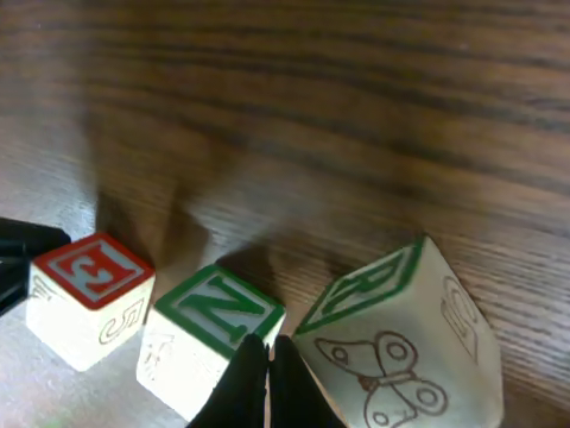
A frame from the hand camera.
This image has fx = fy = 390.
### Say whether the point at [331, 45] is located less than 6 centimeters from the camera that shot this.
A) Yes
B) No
B) No

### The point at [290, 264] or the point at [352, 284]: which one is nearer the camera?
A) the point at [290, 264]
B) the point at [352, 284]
B) the point at [352, 284]

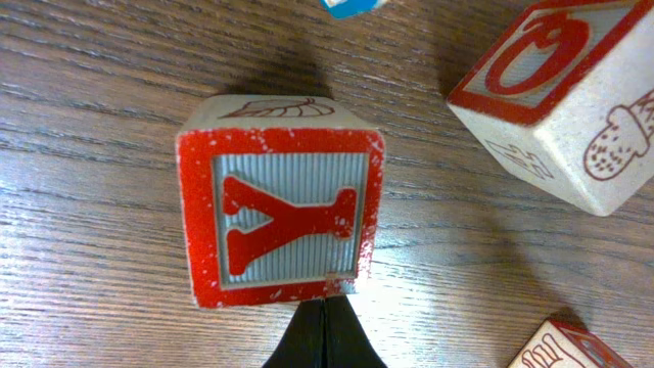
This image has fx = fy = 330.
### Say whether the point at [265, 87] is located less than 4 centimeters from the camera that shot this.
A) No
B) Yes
A) No

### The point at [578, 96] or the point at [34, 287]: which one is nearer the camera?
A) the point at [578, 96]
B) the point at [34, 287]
A) the point at [578, 96]

